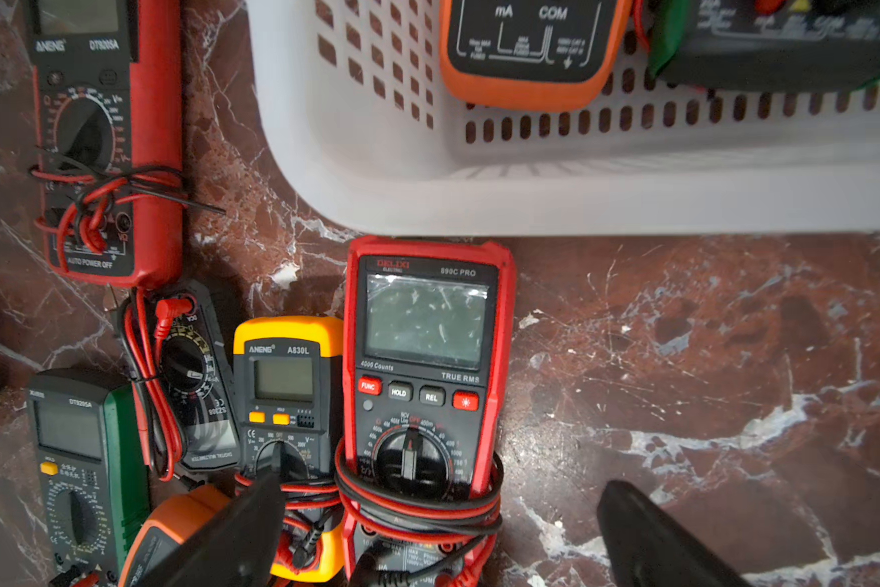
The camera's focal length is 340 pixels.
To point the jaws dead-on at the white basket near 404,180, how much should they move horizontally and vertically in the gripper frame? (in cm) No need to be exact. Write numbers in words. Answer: Left one centimetre and up seven centimetres.
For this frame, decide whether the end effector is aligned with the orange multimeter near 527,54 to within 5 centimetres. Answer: No.
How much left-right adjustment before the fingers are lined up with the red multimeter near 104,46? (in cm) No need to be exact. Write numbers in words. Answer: Left nineteen centimetres.
